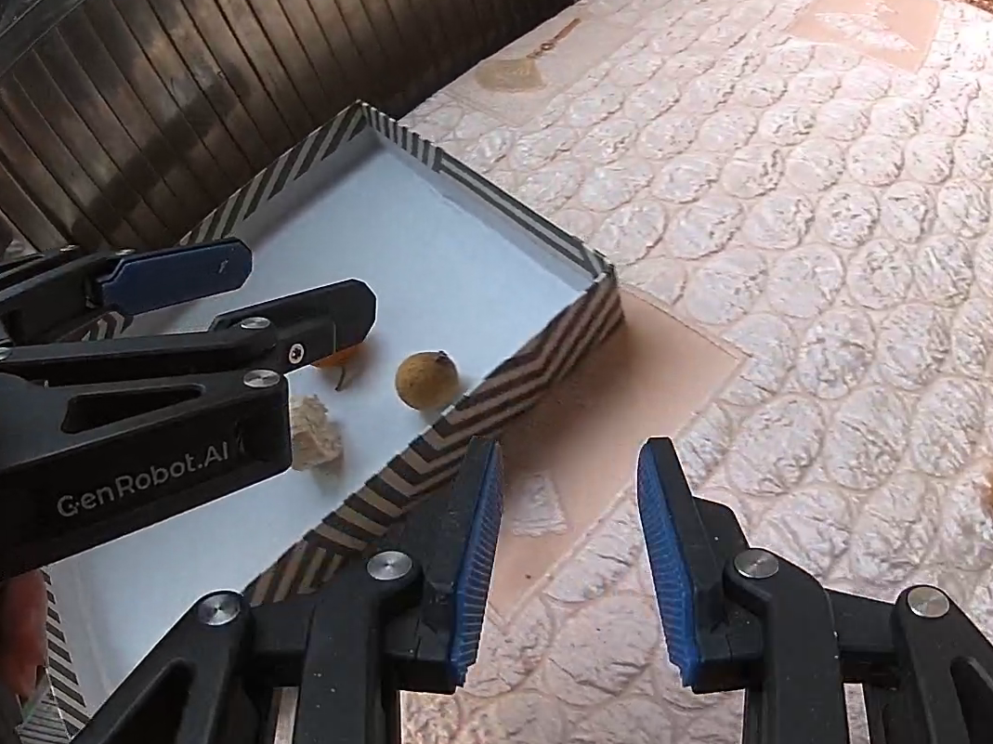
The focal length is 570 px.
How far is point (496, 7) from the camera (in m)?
0.525
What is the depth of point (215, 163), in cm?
38.8
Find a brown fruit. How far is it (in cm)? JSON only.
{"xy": [428, 374], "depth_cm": 21.6}
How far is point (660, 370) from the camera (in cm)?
22.1
